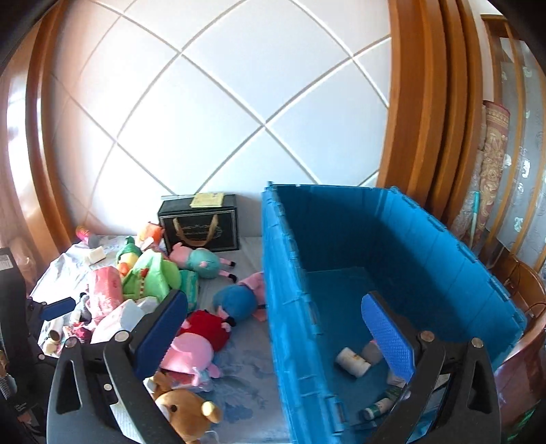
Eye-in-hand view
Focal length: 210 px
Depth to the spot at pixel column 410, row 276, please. 46.7 centimetres
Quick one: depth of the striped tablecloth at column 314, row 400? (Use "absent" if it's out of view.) absent
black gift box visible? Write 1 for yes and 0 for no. 1
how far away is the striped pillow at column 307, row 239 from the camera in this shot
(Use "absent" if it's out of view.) absent
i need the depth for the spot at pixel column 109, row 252 69.3 centimetres
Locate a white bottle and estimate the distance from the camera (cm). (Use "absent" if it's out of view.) column 352, row 362, 36.3 centimetres
